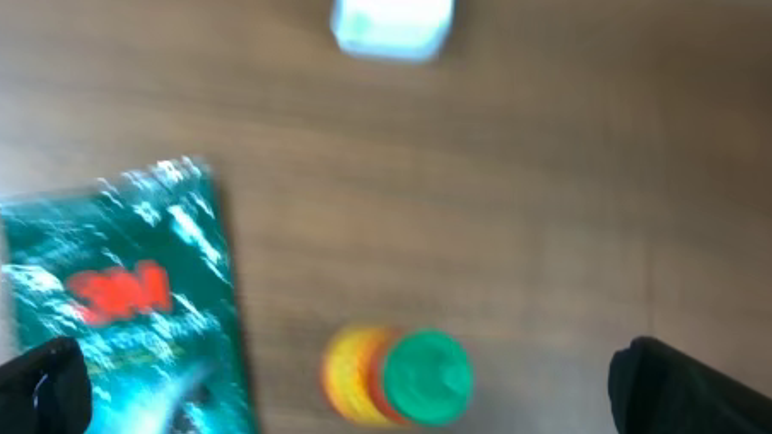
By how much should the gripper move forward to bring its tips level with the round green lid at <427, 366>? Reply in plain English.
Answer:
Something like 117 mm.
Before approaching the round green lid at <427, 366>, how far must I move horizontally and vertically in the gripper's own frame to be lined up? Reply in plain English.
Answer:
Move 32 mm right and 118 mm down.
